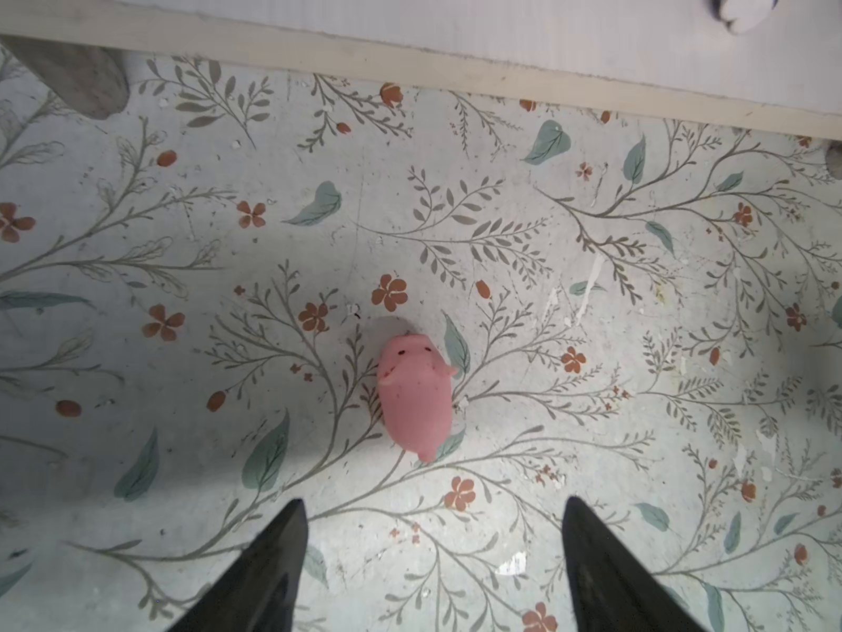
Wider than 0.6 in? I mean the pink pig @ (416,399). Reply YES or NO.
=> YES.
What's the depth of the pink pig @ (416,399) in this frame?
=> 14.3 cm.
